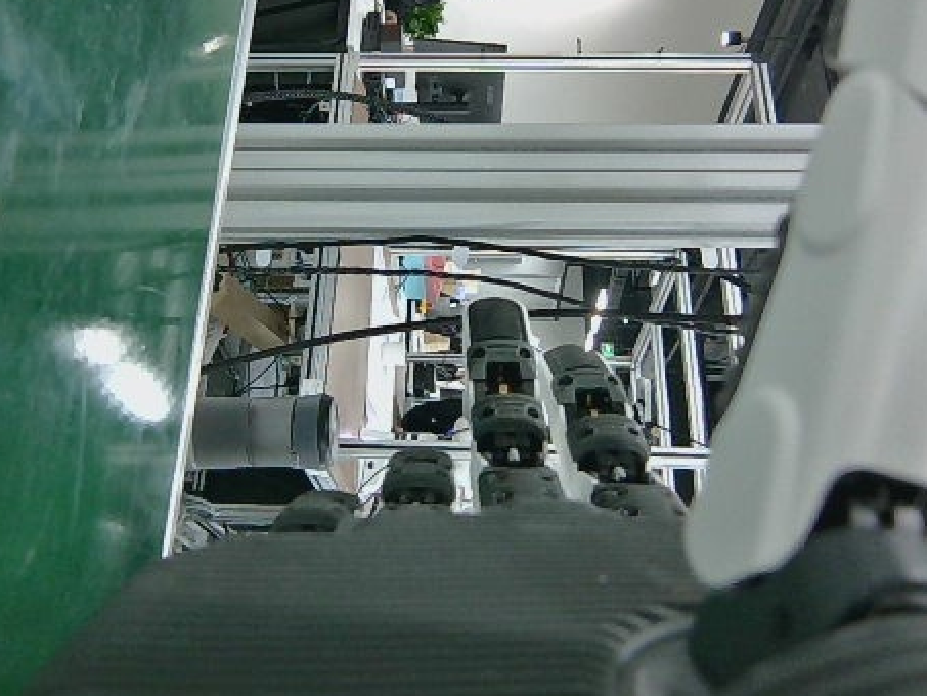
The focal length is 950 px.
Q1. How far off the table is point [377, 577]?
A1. 3.2 in.

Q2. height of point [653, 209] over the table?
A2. 7.1 in.

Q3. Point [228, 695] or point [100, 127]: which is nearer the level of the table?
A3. Point [100, 127].

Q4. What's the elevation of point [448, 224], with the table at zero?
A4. 3.0 in.

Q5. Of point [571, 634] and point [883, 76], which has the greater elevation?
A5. Point [883, 76].

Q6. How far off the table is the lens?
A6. 3.6 in.

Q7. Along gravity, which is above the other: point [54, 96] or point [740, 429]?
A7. Point [740, 429].

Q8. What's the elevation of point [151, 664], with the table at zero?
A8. 2.6 in.

